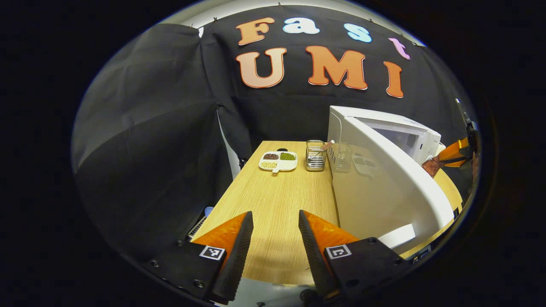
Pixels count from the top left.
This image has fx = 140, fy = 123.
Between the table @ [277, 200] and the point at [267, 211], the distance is 0.053 meters.
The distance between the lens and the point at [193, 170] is 0.704 meters.
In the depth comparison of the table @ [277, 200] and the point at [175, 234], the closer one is the table @ [277, 200].
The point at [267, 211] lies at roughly 0.339 meters from the camera.
